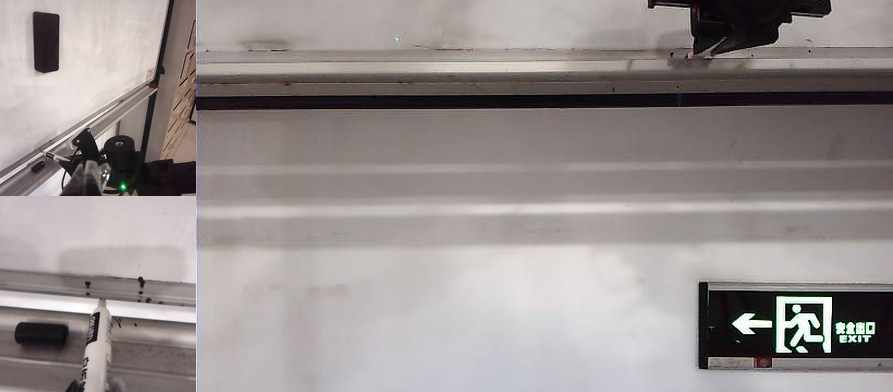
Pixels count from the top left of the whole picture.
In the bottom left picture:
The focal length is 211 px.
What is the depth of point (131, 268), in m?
0.138
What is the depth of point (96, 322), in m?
0.132
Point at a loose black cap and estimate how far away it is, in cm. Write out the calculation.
Position in the image: (42, 333)
Edge pixels: (14, 333), (68, 337)
Span in the image = sqrt((68 - 14)**2 + (337 - 333)**2) = 54 px
Actual span ~ 3.5 cm
Distance = focal length * actual span / span in the image = 211 * 3.5 / 54 = 13.7 cm
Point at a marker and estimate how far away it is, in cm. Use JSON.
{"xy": [94, 364], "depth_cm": 10.4}
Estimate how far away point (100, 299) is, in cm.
14.9
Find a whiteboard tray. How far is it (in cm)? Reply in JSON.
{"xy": [193, 350], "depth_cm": 14.4}
